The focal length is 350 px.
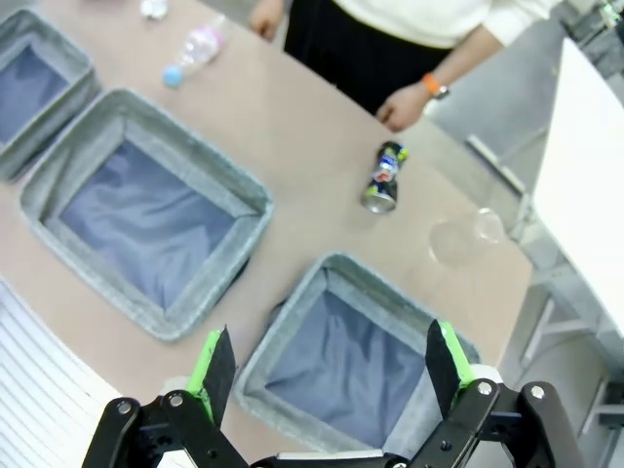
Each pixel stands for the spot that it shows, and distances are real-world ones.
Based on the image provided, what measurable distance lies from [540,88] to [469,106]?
1.054m

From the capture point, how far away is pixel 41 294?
388 millimetres

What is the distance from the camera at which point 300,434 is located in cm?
38.2

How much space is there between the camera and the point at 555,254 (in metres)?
1.696

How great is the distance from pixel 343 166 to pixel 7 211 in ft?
1.777

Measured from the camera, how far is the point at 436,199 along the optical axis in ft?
1.979

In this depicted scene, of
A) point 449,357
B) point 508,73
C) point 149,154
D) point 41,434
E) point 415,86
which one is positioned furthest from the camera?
point 508,73

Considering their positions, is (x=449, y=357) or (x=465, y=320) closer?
(x=449, y=357)

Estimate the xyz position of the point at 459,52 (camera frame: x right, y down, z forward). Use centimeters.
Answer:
(29.0, -36.8, 58.0)

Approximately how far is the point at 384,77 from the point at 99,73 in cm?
56.3

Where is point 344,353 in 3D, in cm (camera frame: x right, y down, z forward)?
(4.9, 15.4, 48.0)

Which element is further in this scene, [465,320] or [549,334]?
[549,334]

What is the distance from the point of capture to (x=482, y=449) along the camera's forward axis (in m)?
1.428

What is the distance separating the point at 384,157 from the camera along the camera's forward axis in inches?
21.31

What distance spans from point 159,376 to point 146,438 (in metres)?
0.374

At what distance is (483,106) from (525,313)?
1.275 metres

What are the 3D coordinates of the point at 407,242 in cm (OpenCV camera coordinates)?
(15.7, 0.0, 56.3)

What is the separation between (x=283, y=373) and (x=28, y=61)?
2.311 feet

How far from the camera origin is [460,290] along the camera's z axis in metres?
0.570

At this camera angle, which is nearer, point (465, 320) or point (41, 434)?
point (465, 320)

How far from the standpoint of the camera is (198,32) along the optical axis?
509 millimetres

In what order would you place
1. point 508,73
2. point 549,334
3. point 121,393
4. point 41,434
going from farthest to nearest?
point 508,73
point 549,334
point 41,434
point 121,393

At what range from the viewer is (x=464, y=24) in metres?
0.518
